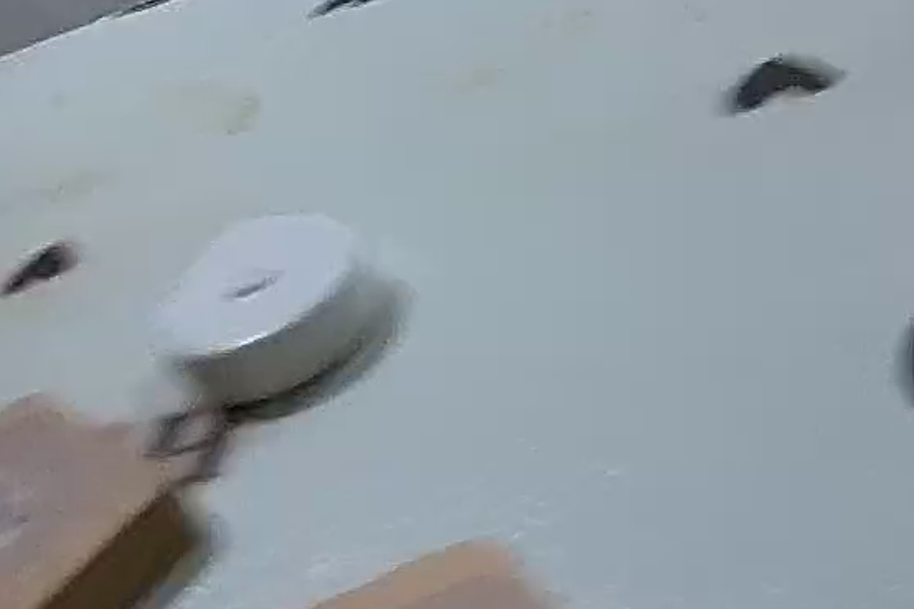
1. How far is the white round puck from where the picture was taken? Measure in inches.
Approximately 10.3 in.
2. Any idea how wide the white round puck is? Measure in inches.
That'd be about 1.9 in.
